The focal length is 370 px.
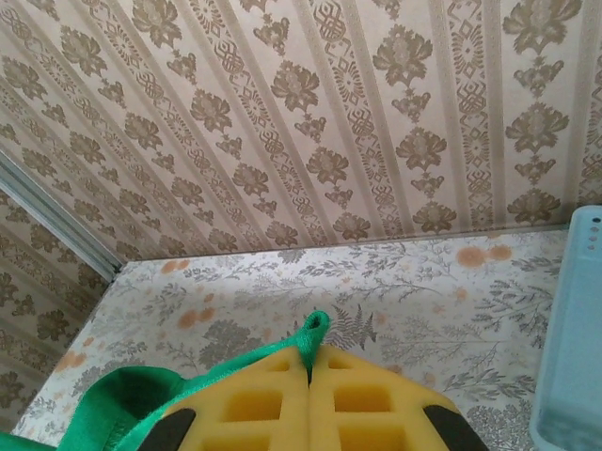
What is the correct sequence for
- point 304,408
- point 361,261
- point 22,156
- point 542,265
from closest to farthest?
point 304,408
point 542,265
point 361,261
point 22,156

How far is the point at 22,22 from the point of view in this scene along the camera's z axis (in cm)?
50.6

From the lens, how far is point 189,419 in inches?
2.38

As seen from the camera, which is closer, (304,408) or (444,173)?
(304,408)

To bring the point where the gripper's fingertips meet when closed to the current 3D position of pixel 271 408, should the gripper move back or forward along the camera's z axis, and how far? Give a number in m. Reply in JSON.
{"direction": "back", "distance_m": 0.021}

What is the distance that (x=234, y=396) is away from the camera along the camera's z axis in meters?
0.07

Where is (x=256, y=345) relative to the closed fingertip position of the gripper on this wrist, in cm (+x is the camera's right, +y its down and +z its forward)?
(-7.7, 15.5, 48.8)

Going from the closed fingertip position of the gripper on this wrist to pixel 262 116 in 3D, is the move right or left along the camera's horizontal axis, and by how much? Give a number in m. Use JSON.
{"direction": "left", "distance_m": 0.061}

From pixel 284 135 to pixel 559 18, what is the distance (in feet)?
1.15

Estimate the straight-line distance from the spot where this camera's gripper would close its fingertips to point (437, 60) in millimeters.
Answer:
434

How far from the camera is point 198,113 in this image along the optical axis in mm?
555

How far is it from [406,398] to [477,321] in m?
0.47

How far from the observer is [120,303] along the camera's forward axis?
2.575 feet

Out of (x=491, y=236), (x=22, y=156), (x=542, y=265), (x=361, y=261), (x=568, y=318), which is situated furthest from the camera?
(x=22, y=156)

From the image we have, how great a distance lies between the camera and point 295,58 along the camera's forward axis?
463 mm

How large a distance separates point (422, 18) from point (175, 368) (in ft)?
2.02

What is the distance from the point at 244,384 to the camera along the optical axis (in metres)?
0.07

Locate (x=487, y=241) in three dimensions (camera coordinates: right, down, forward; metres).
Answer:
(0.281, 0.024, 0.558)

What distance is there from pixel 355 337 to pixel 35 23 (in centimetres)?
62.8

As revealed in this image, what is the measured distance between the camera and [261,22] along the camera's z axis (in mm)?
439

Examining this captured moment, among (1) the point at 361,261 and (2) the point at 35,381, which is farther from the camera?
(2) the point at 35,381

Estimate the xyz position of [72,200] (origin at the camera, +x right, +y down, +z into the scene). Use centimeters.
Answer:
(-50.1, -5.3, 79.0)

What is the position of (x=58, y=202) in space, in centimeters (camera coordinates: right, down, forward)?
(-54.3, -5.0, 80.5)

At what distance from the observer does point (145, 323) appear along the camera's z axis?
713 millimetres

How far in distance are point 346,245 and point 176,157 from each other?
0.34 meters

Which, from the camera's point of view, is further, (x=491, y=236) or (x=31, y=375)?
(x=31, y=375)

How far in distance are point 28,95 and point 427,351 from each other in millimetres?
734
